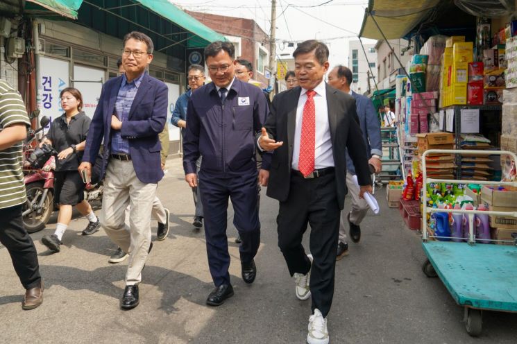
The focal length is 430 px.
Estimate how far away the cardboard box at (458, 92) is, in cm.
682.4
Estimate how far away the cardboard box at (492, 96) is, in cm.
668.0
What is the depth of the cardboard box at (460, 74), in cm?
684.0
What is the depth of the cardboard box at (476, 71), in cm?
680.1
